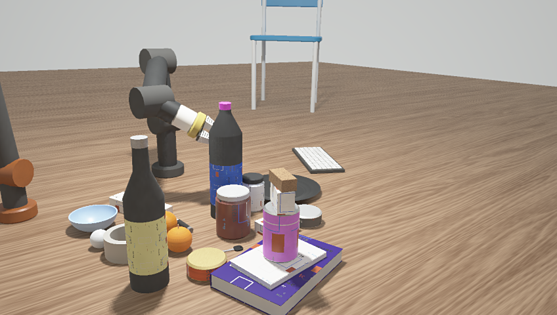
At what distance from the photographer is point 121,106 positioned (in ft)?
8.716

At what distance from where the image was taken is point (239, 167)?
3.558 feet

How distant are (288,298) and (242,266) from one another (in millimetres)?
122

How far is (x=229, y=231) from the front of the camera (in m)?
0.995

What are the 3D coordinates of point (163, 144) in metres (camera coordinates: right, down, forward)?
(-0.387, -0.045, 1.393)

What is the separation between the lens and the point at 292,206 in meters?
0.790

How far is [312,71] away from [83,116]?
1366 mm

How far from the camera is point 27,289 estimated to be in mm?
801

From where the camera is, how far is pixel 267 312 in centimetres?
74.8

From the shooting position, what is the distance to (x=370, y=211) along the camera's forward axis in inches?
46.72

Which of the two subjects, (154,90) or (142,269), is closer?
(142,269)

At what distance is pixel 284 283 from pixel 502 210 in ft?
2.557

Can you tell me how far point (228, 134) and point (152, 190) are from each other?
0.326 m

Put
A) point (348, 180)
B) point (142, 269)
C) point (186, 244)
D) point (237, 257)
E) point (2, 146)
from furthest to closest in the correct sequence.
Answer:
point (348, 180) > point (2, 146) > point (186, 244) > point (237, 257) > point (142, 269)

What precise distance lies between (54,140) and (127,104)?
96.1 cm

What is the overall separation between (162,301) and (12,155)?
588 millimetres

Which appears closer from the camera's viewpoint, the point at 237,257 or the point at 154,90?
the point at 237,257

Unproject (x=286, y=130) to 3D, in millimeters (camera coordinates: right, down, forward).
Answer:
(39, -141, 2134)

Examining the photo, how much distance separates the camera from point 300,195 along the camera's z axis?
4.188 feet

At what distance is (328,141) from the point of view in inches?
76.26

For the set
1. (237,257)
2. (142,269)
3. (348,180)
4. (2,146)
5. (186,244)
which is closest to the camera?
(142,269)

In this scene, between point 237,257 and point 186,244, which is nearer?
point 237,257

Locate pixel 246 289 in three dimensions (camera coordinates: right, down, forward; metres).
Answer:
(-0.059, 0.245, 0.764)
